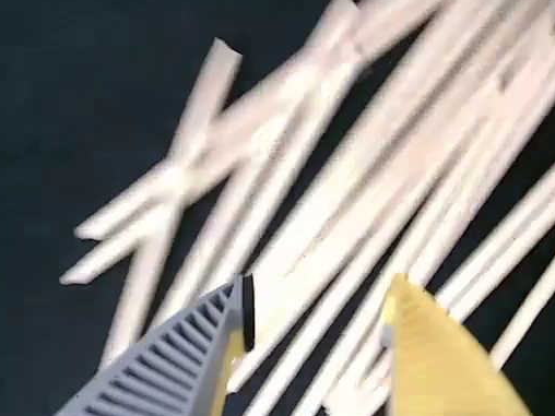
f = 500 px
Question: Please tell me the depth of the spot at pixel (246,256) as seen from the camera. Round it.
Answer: Looks like 18 cm.

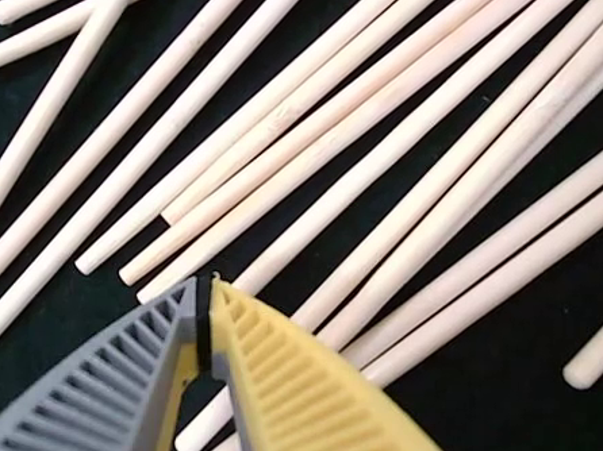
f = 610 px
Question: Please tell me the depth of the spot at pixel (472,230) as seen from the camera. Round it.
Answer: Looks like 14 cm.

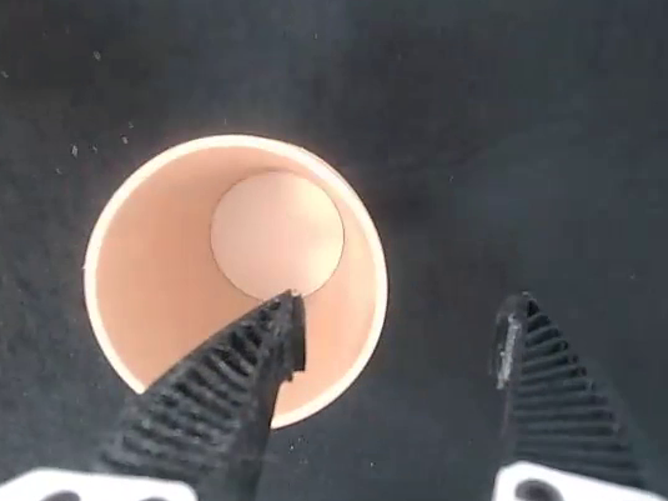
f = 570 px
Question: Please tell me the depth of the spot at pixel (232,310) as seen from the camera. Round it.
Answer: Looks like 22 cm.

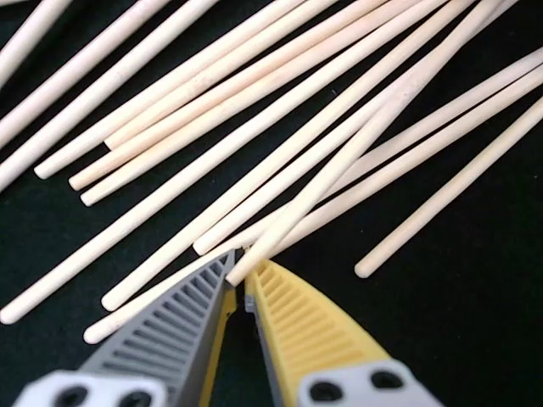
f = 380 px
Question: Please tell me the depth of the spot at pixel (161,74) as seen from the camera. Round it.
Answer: Looks like 13 cm.

